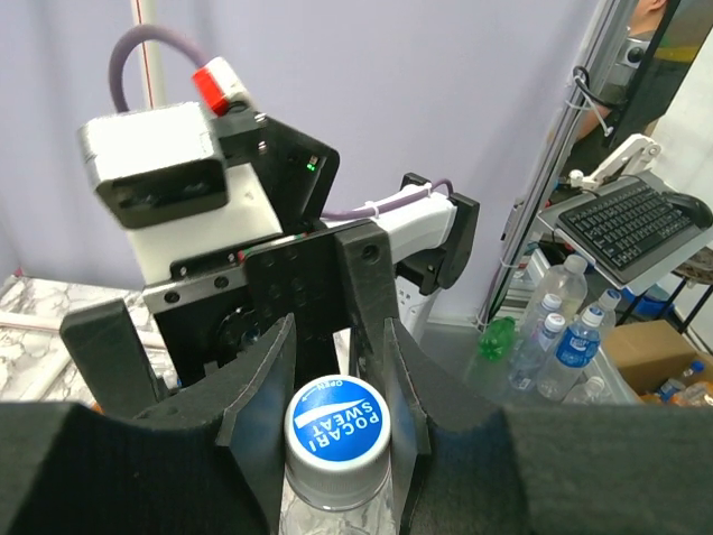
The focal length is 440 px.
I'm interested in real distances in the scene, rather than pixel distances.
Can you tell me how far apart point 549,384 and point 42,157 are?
1.067 meters

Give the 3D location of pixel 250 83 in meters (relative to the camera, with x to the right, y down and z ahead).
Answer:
(-0.176, -0.305, 0.730)

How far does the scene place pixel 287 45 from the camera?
694mm

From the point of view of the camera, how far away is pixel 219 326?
0.197m

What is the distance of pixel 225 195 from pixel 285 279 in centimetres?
4.2

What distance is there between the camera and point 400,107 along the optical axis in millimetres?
754

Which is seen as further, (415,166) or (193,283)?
(415,166)

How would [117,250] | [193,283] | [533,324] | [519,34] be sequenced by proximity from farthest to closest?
[117,250]
[533,324]
[519,34]
[193,283]

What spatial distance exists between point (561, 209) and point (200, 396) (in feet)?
2.458

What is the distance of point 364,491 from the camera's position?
0.383 ft

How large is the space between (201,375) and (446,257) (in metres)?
0.360

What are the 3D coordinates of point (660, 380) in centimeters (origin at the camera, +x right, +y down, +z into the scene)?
(94.0, 34.9, 132.9)

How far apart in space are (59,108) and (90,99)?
0.060m

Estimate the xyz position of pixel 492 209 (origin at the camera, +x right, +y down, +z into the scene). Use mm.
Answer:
(273, -117, 877)

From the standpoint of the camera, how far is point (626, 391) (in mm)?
912

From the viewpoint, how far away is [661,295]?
2.408 metres

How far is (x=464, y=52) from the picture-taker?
700 millimetres

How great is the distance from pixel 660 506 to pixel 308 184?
23.7 centimetres

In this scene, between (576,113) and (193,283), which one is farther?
(576,113)

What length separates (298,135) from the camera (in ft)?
0.788

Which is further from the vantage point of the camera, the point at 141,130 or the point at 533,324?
the point at 533,324

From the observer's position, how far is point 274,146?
0.775 feet

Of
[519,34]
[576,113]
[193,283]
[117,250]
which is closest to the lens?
[193,283]
